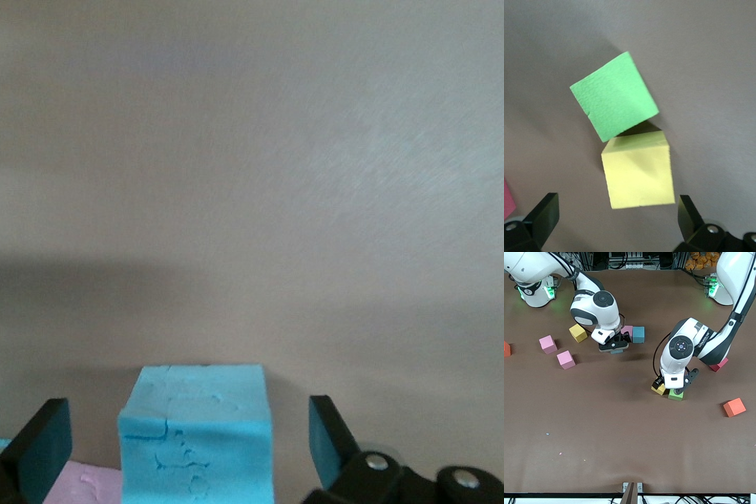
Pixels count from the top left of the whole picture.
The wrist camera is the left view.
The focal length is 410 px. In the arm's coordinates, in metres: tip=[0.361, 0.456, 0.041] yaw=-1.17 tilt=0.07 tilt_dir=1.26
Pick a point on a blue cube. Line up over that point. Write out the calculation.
Blue cube: pixel (194, 437)
Where the gripper would land: (191, 401)
Gap right in the picture: about 0.003 m
Gap up in the picture: about -0.007 m
Picture right, in the arm's axes = (cos(yaw), sin(yaw)) = (cos(-1.17), sin(-1.17)) = (0.390, -0.921)
Picture up, in the arm's axes = (-sin(yaw), cos(yaw)) = (0.921, 0.390)
Move = gap right * picture right + gap up * picture up = 0.003 * (0.390, -0.921) + (-0.007) * (0.921, 0.390) = (-0.005, -0.005) m
Goal = tip + move = (0.361, 0.456) + (-0.005, -0.005) = (0.356, 0.451) m
Distance to move = sqrt((-0.005)^2 + (-0.005)^2) = 0.007 m
Lined up before moving (within 0.02 m)? 0.007 < 0.02, so yes
